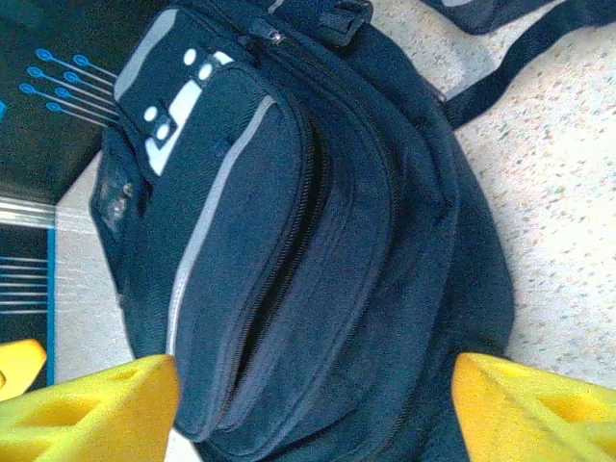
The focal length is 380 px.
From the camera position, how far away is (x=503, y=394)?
0.230ft

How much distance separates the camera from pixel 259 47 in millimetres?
268

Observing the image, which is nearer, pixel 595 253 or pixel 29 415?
pixel 29 415

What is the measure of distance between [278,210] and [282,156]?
0.083 feet

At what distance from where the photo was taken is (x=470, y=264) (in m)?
0.21

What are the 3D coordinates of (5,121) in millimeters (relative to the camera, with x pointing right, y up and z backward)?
(-479, 178, -587)

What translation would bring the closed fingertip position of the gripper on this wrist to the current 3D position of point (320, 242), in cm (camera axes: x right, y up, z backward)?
(0.4, 3.1, -8.9)

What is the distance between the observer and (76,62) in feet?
1.71

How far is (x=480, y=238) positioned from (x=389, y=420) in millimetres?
112

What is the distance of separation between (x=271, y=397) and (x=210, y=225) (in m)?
0.10

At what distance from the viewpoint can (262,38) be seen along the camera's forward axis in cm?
26.8

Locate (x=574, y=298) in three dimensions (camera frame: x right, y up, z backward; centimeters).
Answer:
(13.9, -3.4, -19.6)

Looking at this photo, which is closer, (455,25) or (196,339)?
(196,339)

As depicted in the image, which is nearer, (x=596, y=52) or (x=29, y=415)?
(x=29, y=415)

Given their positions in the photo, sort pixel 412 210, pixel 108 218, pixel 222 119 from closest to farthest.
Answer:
pixel 412 210 < pixel 222 119 < pixel 108 218

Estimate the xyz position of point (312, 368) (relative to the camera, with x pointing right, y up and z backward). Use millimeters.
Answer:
(2, -70, -198)

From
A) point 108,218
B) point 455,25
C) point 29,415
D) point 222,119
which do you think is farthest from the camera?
point 108,218

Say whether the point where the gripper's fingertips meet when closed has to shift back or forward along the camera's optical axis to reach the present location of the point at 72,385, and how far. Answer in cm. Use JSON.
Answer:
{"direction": "back", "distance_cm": 1.9}

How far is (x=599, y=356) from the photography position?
0.612 feet

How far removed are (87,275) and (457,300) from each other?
24.47 inches

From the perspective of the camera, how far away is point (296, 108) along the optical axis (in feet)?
0.58

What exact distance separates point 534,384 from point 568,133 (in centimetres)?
19.0

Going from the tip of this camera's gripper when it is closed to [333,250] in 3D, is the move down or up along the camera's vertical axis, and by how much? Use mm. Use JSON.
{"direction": "up", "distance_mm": 27}

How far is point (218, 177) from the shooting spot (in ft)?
0.68

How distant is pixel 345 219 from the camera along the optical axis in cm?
18.3

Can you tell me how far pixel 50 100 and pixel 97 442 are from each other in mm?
666

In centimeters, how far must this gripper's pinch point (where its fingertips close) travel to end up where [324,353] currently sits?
10.6
